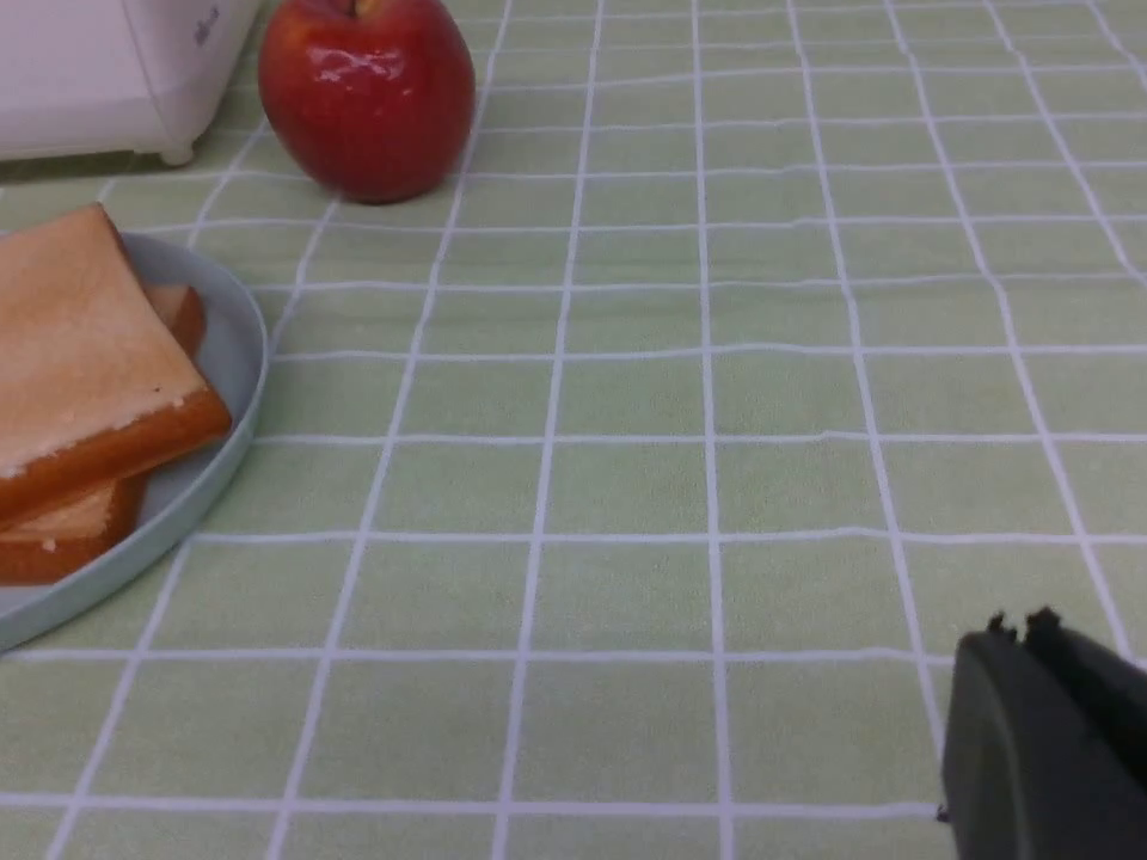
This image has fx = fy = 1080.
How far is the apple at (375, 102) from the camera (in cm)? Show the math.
True size: about 7.6 cm
Opposite edges: (262, 102), (473, 102)
Size in pixels = 473 - 262 = 211 px
Depth = focal length * true size / size in pixels = 1080 * 7.6 / 211 = 38.9 cm
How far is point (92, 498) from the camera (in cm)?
28.6
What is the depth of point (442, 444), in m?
0.322
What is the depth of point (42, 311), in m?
0.320
